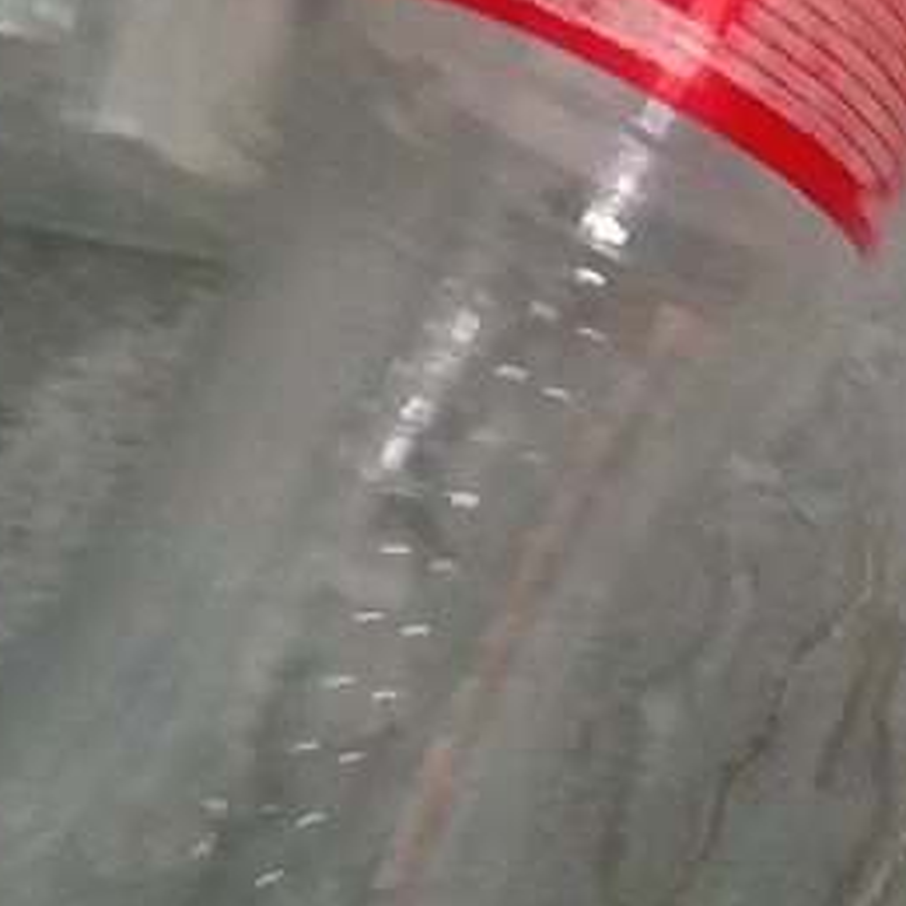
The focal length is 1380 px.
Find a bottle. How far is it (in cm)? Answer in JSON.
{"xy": [620, 82], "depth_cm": 11.7}
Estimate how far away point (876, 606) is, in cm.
16.5
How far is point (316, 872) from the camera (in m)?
0.172
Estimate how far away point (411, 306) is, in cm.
18.1
